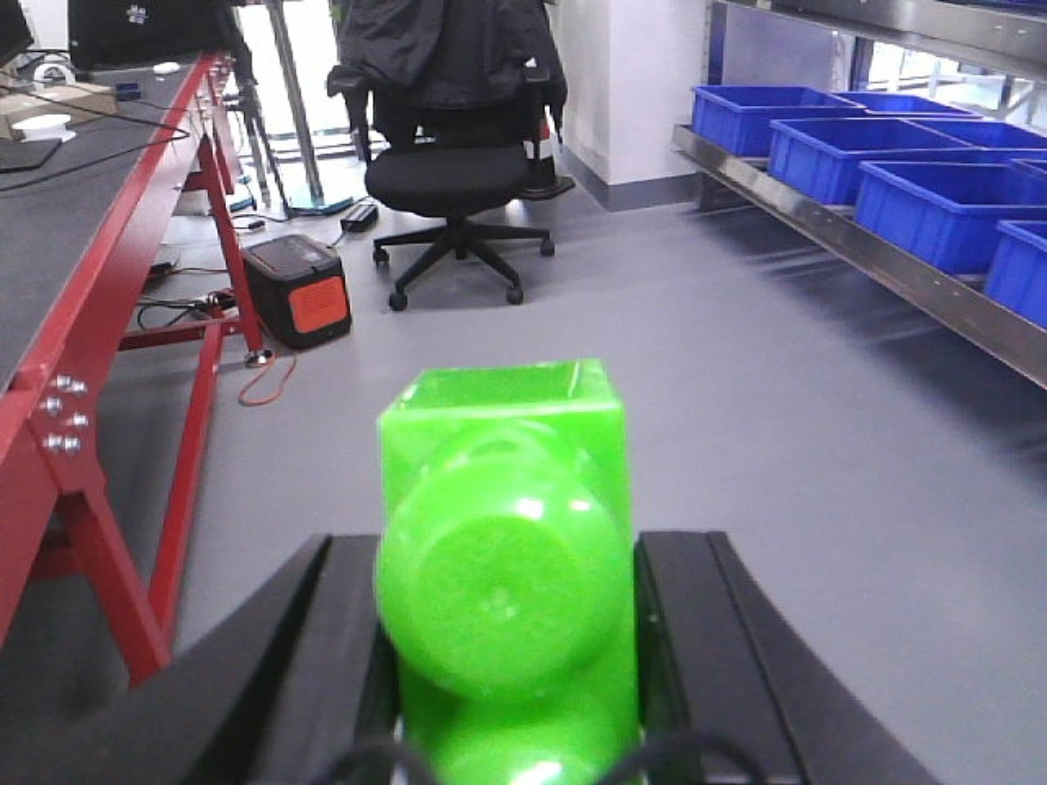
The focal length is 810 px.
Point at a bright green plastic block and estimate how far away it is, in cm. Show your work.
Location: (503, 573)
Edges: (376, 578), (631, 571)
Size in the image = sqrt((631 - 376)^2 + (578 - 571)^2) = 255 px
Real size: about 2.8 cm
Depth = focal length * real size / size in the image = 810 * 2.8 / 255 = 8.9 cm
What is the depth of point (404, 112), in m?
2.704
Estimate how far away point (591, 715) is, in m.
0.093
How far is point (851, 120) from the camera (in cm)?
248.4
